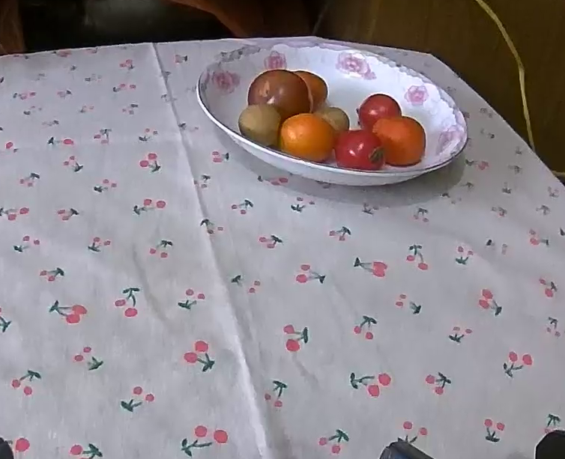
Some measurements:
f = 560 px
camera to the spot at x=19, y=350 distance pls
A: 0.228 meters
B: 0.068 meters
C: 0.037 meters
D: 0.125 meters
A: 0.228 meters
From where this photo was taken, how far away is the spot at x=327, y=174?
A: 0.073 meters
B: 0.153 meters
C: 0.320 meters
C: 0.320 meters
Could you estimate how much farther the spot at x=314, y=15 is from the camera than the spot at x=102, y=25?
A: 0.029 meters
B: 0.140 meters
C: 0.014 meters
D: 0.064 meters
B: 0.140 meters
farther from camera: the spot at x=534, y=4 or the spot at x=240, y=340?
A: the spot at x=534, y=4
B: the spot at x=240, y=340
A: the spot at x=534, y=4
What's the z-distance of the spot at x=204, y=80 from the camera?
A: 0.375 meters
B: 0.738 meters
A: 0.375 meters
